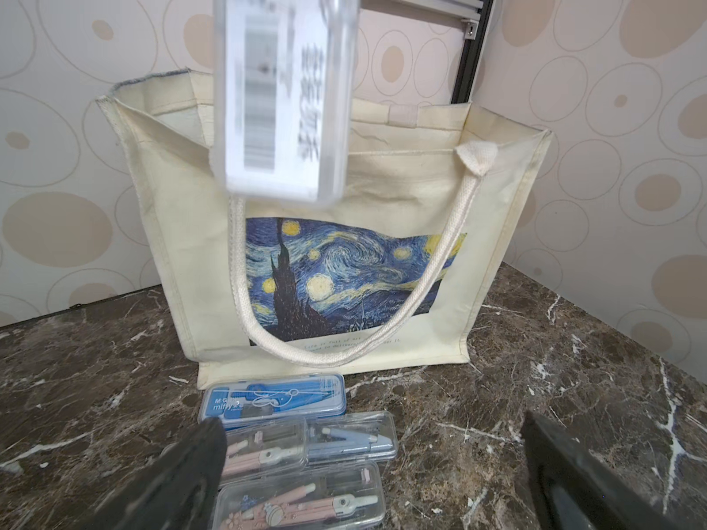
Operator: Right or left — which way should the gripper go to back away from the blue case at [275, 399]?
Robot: right
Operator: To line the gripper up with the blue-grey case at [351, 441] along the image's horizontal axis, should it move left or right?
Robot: left
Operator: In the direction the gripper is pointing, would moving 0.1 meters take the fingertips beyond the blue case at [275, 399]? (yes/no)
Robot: No
